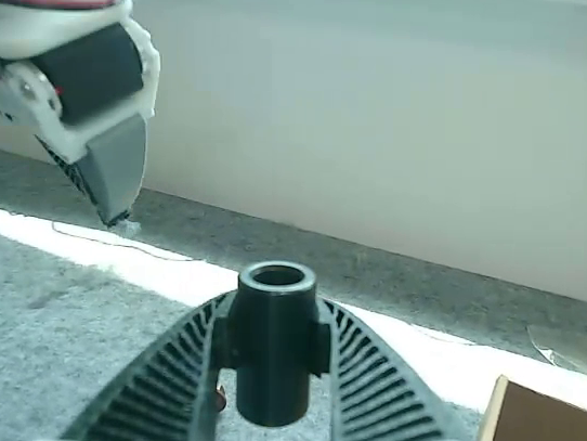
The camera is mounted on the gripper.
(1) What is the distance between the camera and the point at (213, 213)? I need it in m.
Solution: Roughly 0.532 meters.
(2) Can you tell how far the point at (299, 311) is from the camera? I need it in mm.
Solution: The point at (299, 311) sits about 119 millimeters away.
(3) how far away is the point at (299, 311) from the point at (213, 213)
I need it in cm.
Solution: Around 42.3 centimeters, point to point.
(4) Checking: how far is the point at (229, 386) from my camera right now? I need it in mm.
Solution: 304 millimeters.
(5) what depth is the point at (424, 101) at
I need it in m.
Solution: It's roughly 0.428 meters from the lens.
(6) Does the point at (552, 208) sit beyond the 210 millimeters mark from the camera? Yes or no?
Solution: yes
